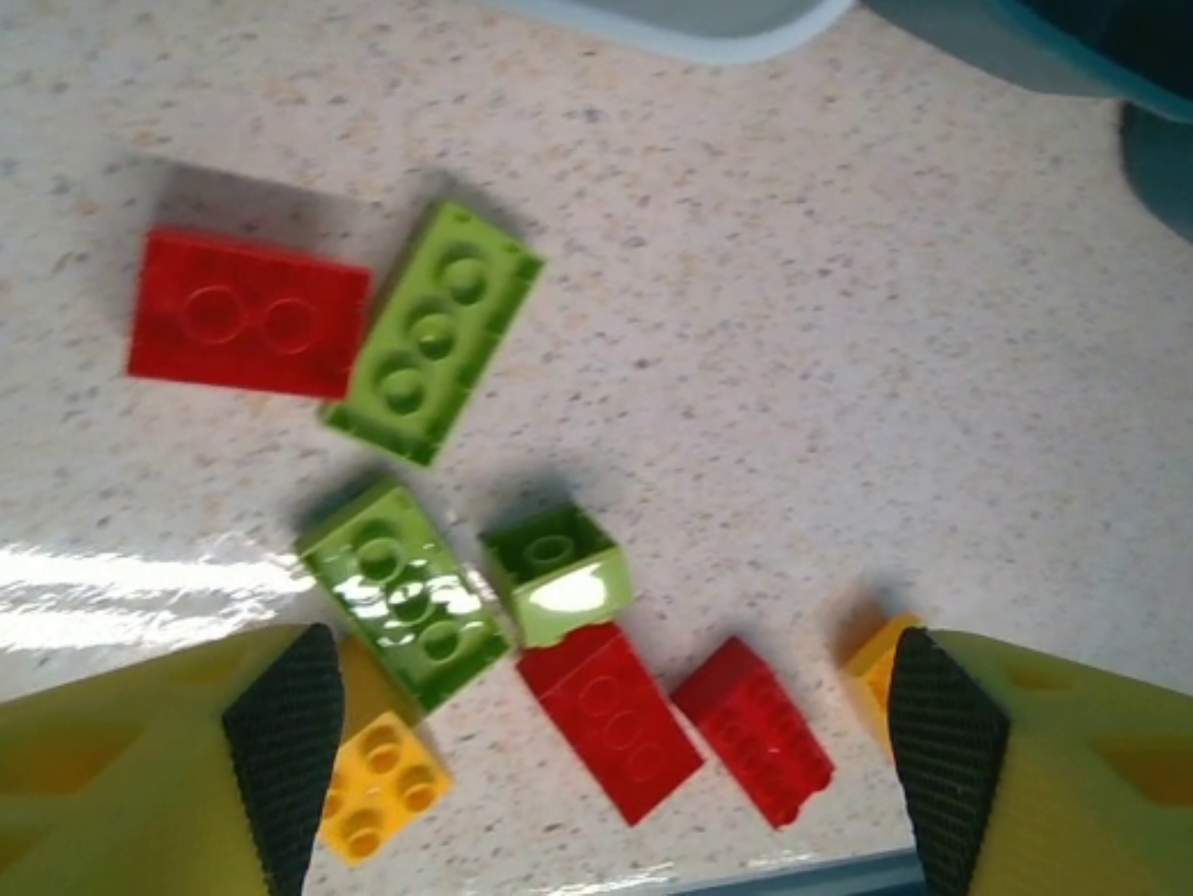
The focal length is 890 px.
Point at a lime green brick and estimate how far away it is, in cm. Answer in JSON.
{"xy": [561, 574], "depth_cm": 23.4}
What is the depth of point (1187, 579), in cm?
42.9
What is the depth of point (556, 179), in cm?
24.4
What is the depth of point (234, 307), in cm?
19.5
